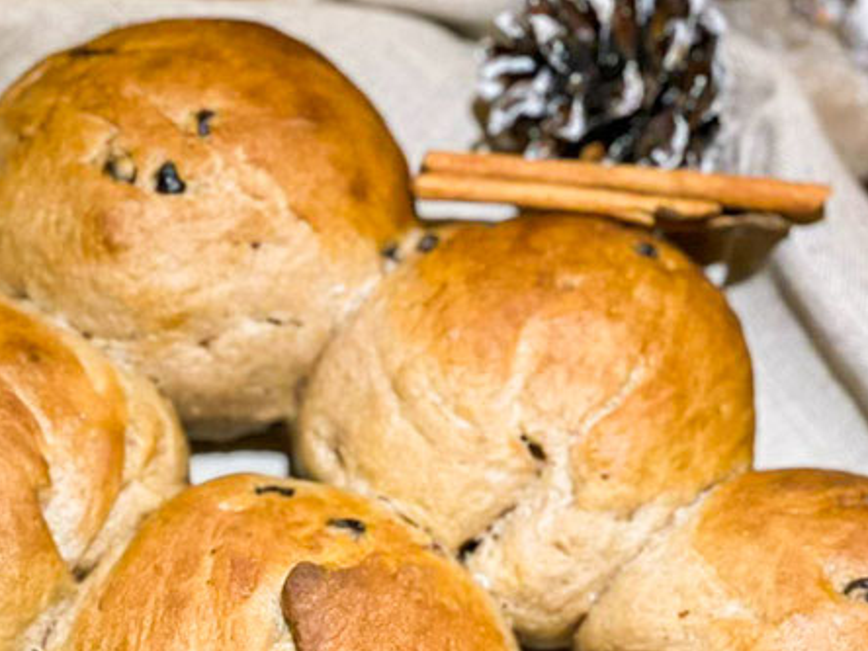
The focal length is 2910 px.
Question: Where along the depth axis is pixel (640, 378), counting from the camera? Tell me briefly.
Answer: Pixel (640, 378) is at a depth of 0.510 meters.

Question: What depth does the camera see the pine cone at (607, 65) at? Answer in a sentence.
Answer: From the look of it, the pine cone at (607, 65) is 0.574 meters from the camera.

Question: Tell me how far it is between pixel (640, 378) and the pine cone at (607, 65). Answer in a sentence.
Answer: The actual distance between pixel (640, 378) and the pine cone at (607, 65) is close to 0.093 meters.

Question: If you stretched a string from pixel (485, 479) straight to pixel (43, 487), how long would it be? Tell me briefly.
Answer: As the crow flies, pixel (485, 479) to pixel (43, 487) is 0.077 meters.

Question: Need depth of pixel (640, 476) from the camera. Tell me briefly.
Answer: Pixel (640, 476) appears at a camera distance of 0.508 meters.

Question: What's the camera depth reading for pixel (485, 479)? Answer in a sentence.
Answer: From the viewpoint of this photo, pixel (485, 479) is 0.508 meters away.

